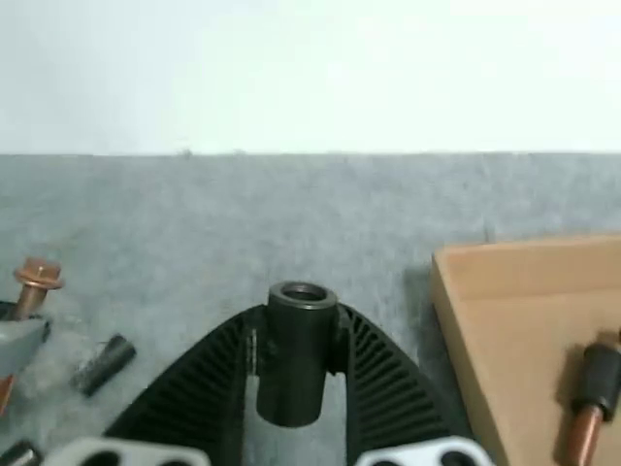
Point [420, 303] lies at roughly 0.271 meters from the camera.
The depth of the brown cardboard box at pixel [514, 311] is 0.258 meters.
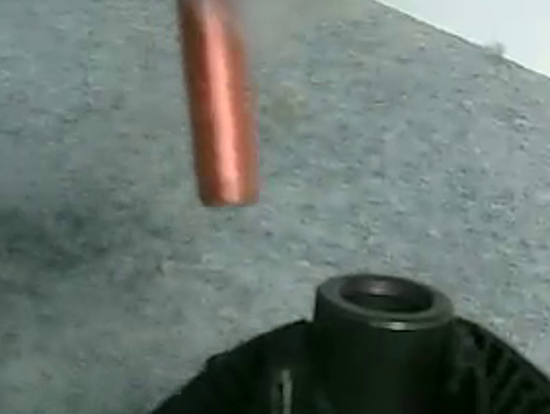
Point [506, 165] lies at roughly 0.392 meters from the camera.
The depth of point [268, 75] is 0.432 meters.
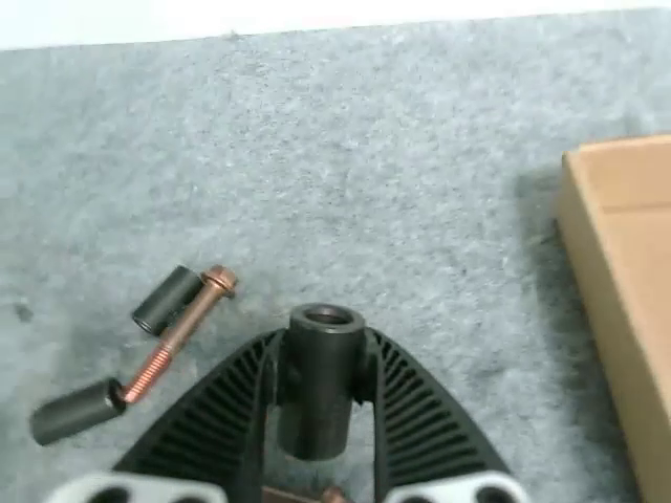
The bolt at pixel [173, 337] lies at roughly 0.215 meters from the camera.
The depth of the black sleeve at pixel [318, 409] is 0.121 meters.
